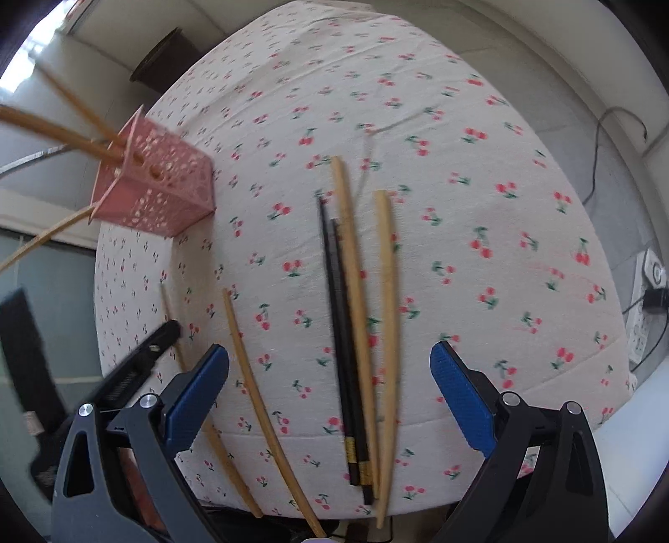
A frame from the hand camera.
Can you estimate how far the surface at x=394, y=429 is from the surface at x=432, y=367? About 5.6cm, straight-line.
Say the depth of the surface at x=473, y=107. I'd say 13.8cm.
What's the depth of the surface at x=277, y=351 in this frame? It's 17.0cm away.
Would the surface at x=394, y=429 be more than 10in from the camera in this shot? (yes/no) no
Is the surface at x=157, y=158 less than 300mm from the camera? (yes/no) yes
